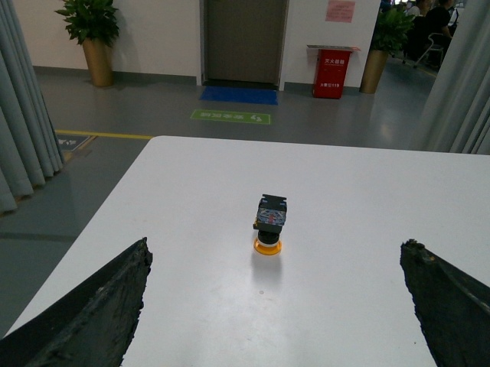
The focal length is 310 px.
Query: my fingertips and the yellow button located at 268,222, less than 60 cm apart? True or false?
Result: true
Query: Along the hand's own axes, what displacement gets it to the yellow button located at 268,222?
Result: right by 1.9 cm, down by 14.6 cm, forward by 21.5 cm
